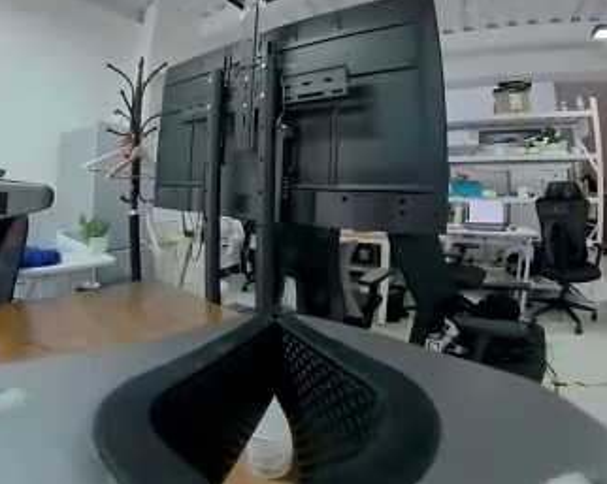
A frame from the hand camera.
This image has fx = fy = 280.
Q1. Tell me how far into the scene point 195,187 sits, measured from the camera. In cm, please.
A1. Approximately 98.5 cm.

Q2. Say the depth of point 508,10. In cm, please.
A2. Close to 182.1 cm.

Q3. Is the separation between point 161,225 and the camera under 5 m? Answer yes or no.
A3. yes

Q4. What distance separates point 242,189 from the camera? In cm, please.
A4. Its depth is about 87.3 cm.

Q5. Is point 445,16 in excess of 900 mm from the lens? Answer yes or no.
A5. yes

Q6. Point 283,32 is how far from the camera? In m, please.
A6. Point 283,32 sits about 0.771 m away.

